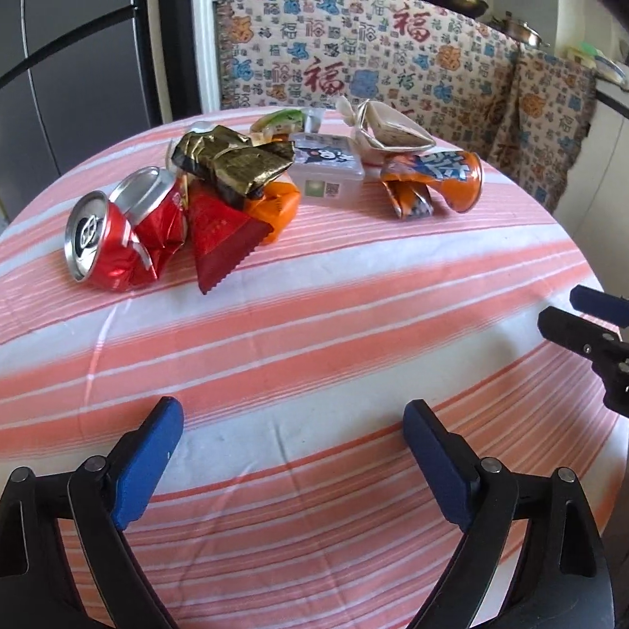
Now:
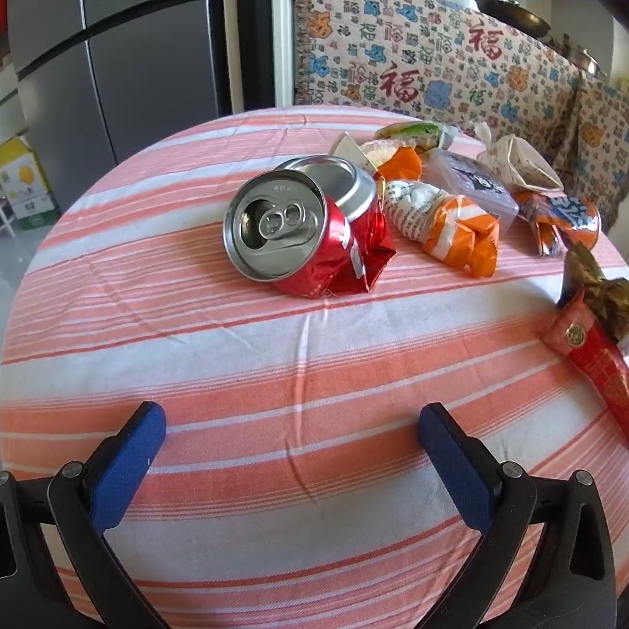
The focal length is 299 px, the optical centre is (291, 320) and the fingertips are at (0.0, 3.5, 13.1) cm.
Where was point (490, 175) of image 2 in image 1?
[347, 147]
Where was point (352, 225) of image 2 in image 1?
[136, 227]
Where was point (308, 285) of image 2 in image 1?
[109, 281]
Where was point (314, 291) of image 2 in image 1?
[116, 286]
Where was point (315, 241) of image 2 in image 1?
[99, 247]
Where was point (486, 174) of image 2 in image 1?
[342, 146]
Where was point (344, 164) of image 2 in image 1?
[156, 171]
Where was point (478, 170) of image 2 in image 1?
[332, 144]
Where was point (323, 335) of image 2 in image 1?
[121, 320]
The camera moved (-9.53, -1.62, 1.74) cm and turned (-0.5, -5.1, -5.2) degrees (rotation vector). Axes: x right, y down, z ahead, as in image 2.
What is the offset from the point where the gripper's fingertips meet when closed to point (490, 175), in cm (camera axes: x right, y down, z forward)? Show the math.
Match in image 1: (347, 147)
Lens distortion: too large to triangulate
Depth by eye ≈ 19.7 cm
Right of the camera ≈ 17.5 cm
Down from the camera ≈ -12.7 cm
Offset = (right, down, depth) − fingertips = (17.5, -12.7, 19.7) − (0.0, 3.5, 13.1) = (17.5, -16.2, 6.6) cm
Would the fingertips close on that exact spot? no
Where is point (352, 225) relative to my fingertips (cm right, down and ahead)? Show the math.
Match in image 1: (136, 227)
Lens distortion: too large to triangulate
Depth by eye ≈ 13.6 cm
Right of the camera ≈ 2.9 cm
Down from the camera ≈ -4.5 cm
Offset = (right, down, depth) − fingertips = (2.9, -4.5, 13.6) − (0.0, 3.5, 13.1) = (2.9, -8.0, 0.5) cm
Would the fingertips close on that exact spot? no
